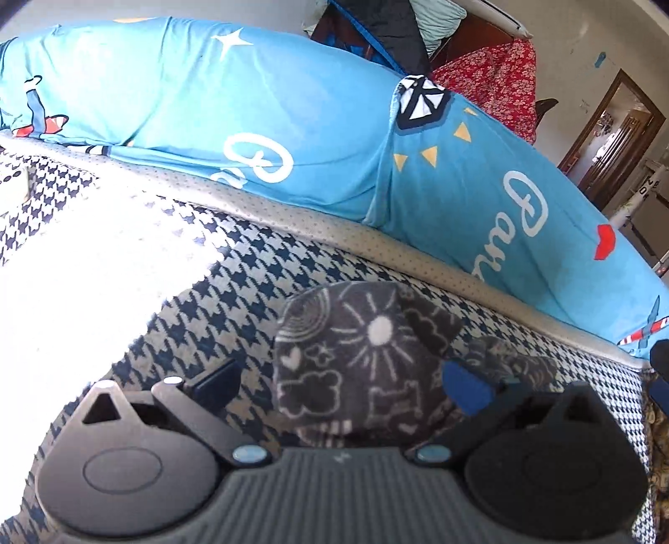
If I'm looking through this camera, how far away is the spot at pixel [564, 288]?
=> 361 mm
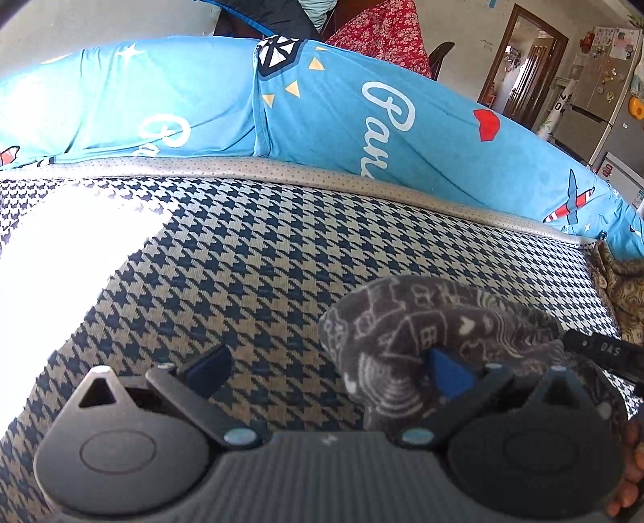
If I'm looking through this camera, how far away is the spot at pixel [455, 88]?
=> 2876 mm
